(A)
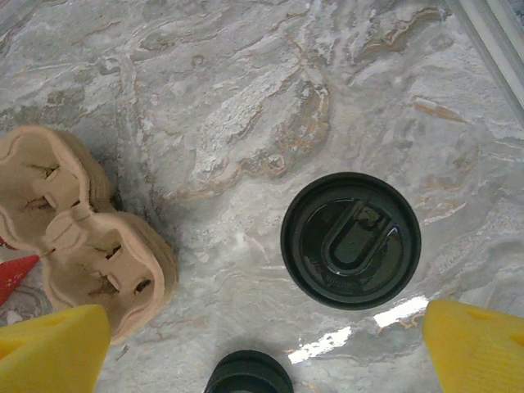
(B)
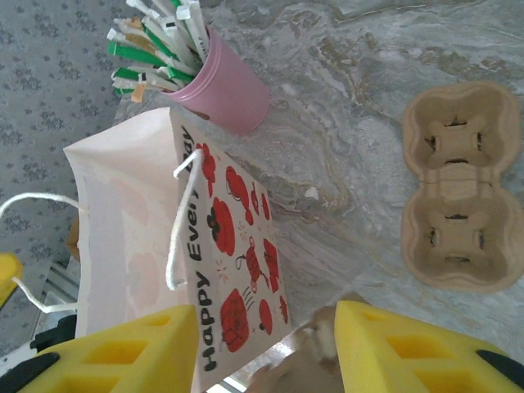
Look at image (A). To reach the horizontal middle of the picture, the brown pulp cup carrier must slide right.
